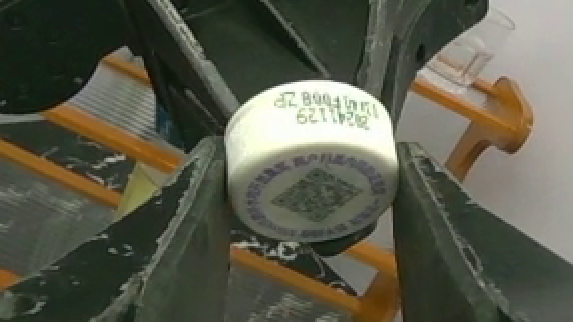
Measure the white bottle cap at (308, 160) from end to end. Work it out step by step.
Physical size ≈ 2.8 cm
Edges: (227, 167), (395, 154)
Apparent size = sqrt((395 - 227)^2 + (167 - 154)^2) = 169 px
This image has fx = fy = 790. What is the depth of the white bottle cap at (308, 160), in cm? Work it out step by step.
Distance from the camera = focal length * physical size / apparent size = 790 * 2.8 / 169 = 13.1 cm
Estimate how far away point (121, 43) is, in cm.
27.3
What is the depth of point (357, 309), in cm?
79.2
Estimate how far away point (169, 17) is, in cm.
17.7
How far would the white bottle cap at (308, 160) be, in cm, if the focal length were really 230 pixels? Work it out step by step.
Distance from the camera = focal length * physical size / apparent size = 230 * 2.8 / 169 = 3.8 cm
